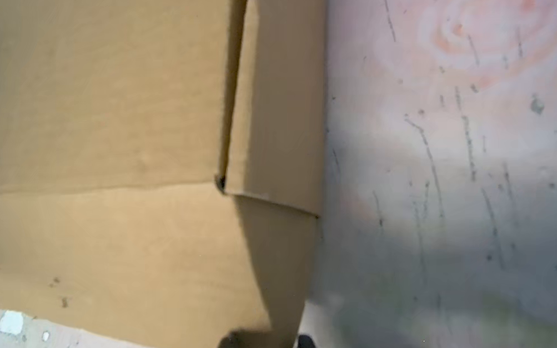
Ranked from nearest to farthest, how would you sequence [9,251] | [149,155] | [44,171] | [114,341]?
1. [149,155]
2. [44,171]
3. [9,251]
4. [114,341]

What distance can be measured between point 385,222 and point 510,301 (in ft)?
0.113

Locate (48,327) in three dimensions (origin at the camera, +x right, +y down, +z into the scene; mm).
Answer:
(-110, 68, 179)

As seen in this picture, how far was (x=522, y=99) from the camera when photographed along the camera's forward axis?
0.105 m

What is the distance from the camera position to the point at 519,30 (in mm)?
107

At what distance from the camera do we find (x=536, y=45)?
0.105 metres

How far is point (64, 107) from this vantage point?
110 millimetres

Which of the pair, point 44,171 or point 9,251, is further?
point 9,251

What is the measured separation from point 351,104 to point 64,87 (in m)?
0.093

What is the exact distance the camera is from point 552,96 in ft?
0.333

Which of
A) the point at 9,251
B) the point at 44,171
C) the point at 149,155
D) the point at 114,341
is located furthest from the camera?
the point at 114,341

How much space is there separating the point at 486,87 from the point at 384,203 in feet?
0.139

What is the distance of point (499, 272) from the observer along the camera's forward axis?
0.331 ft

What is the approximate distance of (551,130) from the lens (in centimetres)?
10.1

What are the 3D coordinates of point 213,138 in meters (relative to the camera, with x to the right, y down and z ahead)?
(-0.014, -0.007, 0.080)

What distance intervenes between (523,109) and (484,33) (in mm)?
24

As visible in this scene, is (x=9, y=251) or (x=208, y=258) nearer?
(x=208, y=258)

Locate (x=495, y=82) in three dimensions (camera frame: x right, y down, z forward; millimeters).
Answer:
(61, -25, 108)

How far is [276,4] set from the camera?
0.094 meters

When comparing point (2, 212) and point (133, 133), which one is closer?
point (133, 133)

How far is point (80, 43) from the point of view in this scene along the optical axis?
11.3 centimetres

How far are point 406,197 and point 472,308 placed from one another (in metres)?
0.031
